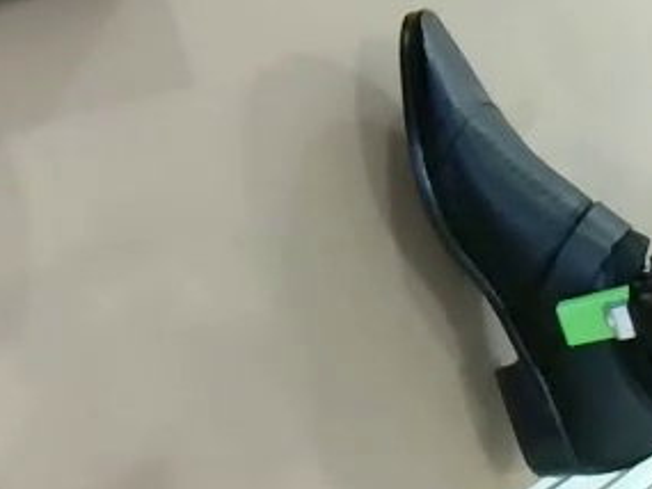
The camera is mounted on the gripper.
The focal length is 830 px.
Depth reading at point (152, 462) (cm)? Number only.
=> 38.6
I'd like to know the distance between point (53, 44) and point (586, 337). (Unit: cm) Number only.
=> 30.5
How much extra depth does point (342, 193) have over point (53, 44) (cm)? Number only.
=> 6.2
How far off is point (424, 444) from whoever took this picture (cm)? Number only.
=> 45.9
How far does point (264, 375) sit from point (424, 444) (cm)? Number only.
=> 10.6
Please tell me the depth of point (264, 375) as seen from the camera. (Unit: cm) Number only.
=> 42.2
